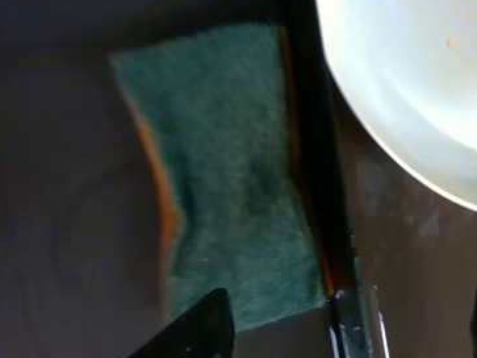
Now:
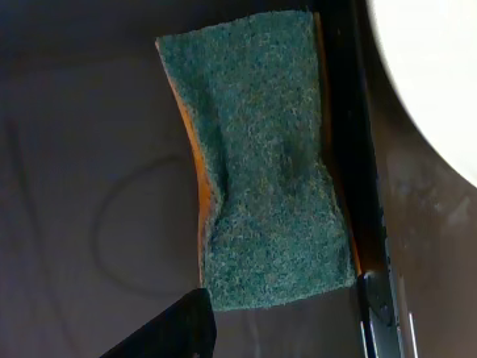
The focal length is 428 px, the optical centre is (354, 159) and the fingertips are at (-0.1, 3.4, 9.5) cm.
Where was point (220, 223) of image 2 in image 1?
[184, 245]
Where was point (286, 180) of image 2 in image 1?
[253, 200]
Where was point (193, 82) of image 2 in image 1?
[153, 100]
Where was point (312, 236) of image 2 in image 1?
[280, 257]
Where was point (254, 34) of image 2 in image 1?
[216, 50]
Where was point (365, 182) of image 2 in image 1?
[336, 200]
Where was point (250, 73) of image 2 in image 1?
[213, 89]
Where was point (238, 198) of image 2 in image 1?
[203, 219]
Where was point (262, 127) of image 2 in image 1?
[226, 145]
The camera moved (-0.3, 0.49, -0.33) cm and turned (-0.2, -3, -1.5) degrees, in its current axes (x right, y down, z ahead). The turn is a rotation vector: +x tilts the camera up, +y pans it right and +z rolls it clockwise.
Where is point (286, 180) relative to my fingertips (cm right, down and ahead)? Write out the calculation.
Match in image 1: (253, 200)
Lens distortion: small
Corrected for the turn = (253, 200) rotated by (0.2, 3, 1.5) degrees = (275, 196)
Parallax in y = 196 − 180 = 16 px
Pixels from centre = 196 − 159 = 37 px
Depth = (focal length × move down − pixels from centre × move ahead) / parallax = (428 × 0.49 − 37 × (-0.33)) / 16 = (209.72 − (-12.21)) / 16 = 221.93 / 16 = 13.9 cm
Right of the camera = (x − centre x) × depth / focal length = (286 − 354) × 13.9 / 428 = -2.2 cm
Down from the camera = (y − centre y) × depth / focal length = (180 − 159) × 13.9 / 428 = 0.7 cm
Offset = (right, down, depth) − fingertips = (-2.2, 0.7, 13.9) − (-0.1, 3.4, 9.5) = (-2.1, -2.7, 4.4) cm
Is that point where the fingertips would close? no
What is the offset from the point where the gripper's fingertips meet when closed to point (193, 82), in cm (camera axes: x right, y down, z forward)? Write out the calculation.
Match in image 1: (153, 100)
Lens distortion: small
Corrected for the turn = (153, 100) rotated by (0.2, 3, 1.5) degrees = (181, 95)
Parallax in y = 95 − 82 = 13 px
Pixels from centre = 95 − 159 = -64 px
Depth = (focal length × move down − pixels from centre × move ahead) / parallax = (428 × 0.49 − (-64) × (-0.33)) / 13 = (209.72 − 21.12) / 13 = 188.6 / 13 = 14.5 cm
Right of the camera = (x − centre x) × depth / focal length = (193 − 354) × 14.5 / 428 = -5.5 cm
Down from the camera = (y − centre y) × depth / focal length = (82 − 159) × 14.5 / 428 = -2.6 cm
Offset = (right, down, depth) − fingertips = (-5.5, -2.6, 14.5) − (-0.1, 3.4, 9.5) = (-5.4, -6.0, 5.0) cm
Is that point where the fingertips would close? no
